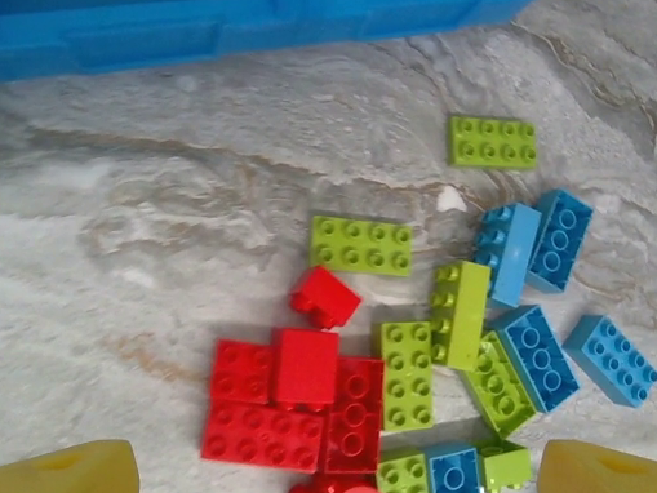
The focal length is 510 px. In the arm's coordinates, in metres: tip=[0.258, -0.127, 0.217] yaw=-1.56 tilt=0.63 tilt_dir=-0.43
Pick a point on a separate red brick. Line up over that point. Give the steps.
Separate red brick: at (324, 297)
Going straight down, the gripper lands at: (234, 382)
Offset right in the picture ~ 0.046 m
Offset up in the picture ~ 0.045 m
Picture right, in the arm's axes = (cos(yaw), sin(yaw)) = (cos(-1.56), sin(-1.56)) = (0.011, -1.000)
Picture up, in the arm's axes = (-sin(yaw), cos(yaw)) = (1.000, 0.011)
Move = offset right * picture right + offset up * picture up = 0.046 * (0.011, -1.000) + 0.045 * (1.000, 0.011) = (0.046, -0.046) m
Target = tip + move = (0.258, -0.127) + (0.046, -0.046) = (0.304, -0.173) m
Distance to move = sqrt(0.046**2 + (-0.046)**2) = 0.065 m
Lined up before the move (within 0.02 m)? 0.065 >= 0.02, so no
